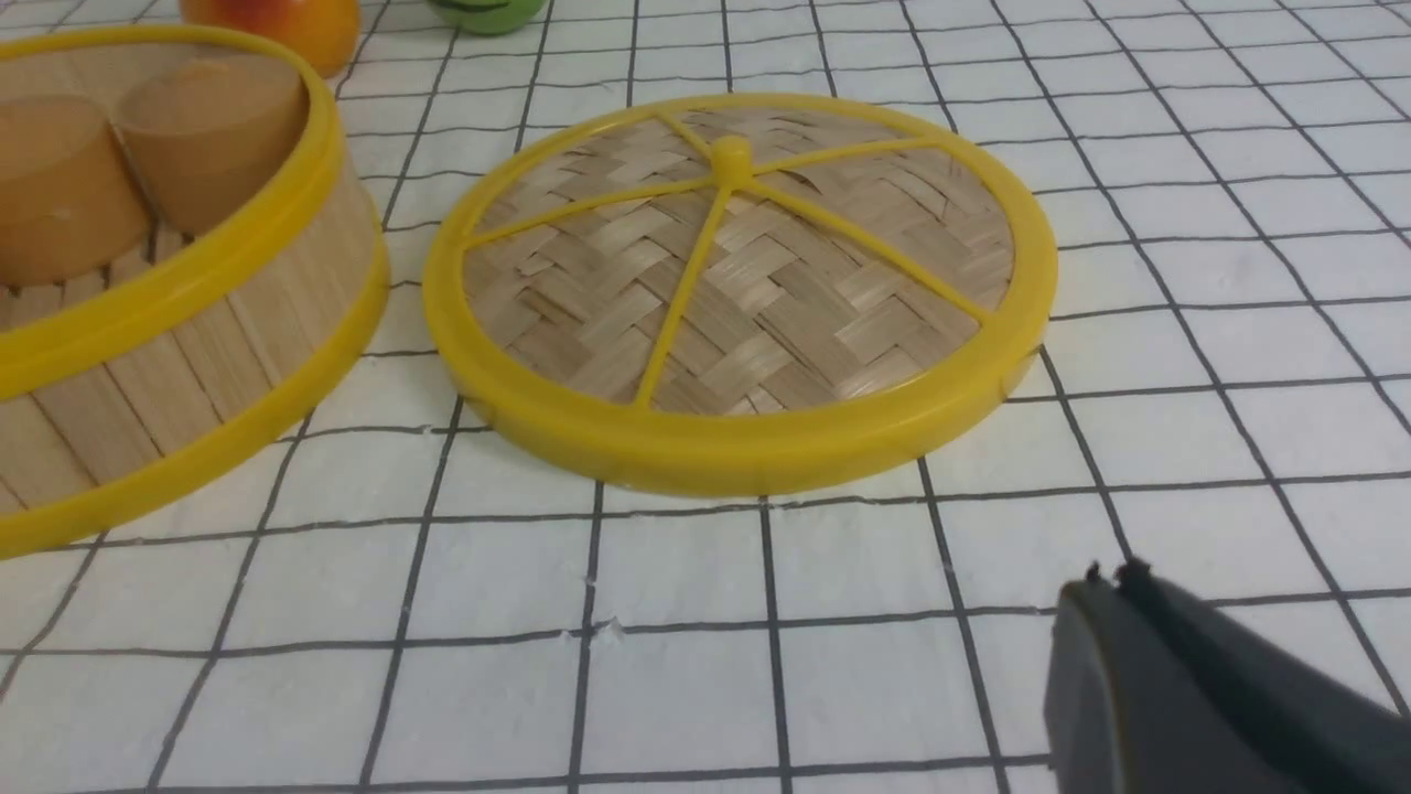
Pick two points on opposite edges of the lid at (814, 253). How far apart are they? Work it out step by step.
True size ≈ 21.3 cm
Edge pixels: (431, 265), (1052, 247)
Size in the image = sqrt((1052 - 431)^2 + (265 - 247)^2) = 621 px
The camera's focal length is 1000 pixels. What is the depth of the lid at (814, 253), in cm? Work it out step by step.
Depth = focal length * true size / size in the image = 1000 * 21.3 / 621 = 34.3 cm
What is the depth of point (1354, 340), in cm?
31.9
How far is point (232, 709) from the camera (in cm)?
24.7
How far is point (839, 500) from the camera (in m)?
0.284
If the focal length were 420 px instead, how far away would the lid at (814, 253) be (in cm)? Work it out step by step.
Depth = focal length * true size / size in the image = 420 * 21.3 / 621 = 14.4 cm
